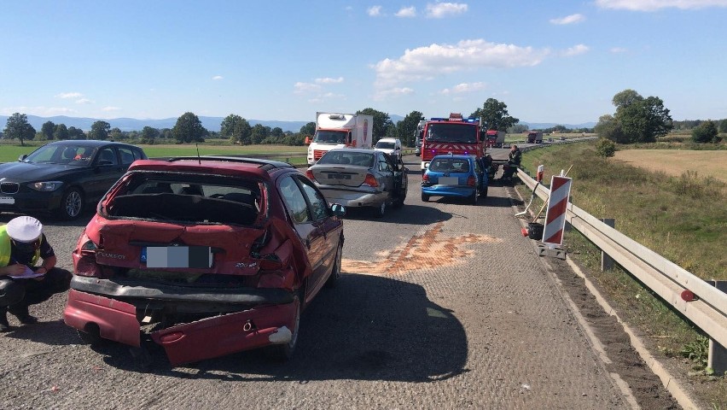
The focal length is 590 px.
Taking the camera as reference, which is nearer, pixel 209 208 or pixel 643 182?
pixel 209 208

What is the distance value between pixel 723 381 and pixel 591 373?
2.96ft

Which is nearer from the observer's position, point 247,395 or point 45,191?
point 247,395

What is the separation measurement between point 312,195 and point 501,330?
2.35 m

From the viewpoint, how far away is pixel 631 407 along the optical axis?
13.5ft

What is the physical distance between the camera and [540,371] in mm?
4750

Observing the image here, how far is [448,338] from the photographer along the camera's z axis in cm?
548

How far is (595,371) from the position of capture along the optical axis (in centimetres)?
479

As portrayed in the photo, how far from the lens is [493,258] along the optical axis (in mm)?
9516

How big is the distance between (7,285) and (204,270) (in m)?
1.80

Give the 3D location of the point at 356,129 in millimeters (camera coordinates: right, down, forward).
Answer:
(-371, -3859, 30188)

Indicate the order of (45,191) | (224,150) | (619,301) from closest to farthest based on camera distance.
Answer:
(619,301)
(45,191)
(224,150)

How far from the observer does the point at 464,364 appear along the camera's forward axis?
4832 millimetres

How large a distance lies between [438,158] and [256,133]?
6261 centimetres

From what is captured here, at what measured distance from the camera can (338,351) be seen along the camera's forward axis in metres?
4.98

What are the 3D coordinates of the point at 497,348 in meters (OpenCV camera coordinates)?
(1.19, 1.28, 5.25)

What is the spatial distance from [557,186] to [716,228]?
9.64 metres

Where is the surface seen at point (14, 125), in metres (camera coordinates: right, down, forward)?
(-36.86, -8.35, 62.47)

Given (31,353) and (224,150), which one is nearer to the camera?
(31,353)

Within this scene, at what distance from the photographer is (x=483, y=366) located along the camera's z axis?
4785 mm

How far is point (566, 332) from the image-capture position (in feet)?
19.0

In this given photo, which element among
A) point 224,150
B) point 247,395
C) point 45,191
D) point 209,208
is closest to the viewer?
point 247,395

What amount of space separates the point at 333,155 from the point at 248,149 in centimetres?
4507
